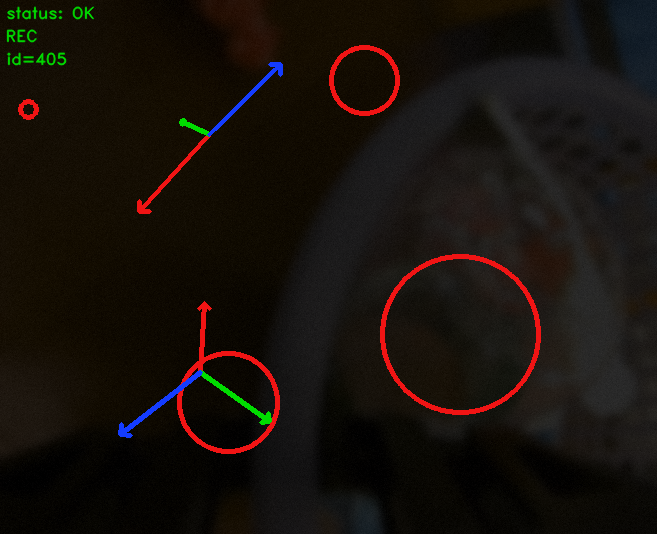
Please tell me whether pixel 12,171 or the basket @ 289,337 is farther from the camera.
pixel 12,171

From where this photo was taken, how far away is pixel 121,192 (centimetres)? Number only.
24

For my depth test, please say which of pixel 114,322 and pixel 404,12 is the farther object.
pixel 404,12

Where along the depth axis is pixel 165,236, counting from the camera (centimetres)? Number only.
26

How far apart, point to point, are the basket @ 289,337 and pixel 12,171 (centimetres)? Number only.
17

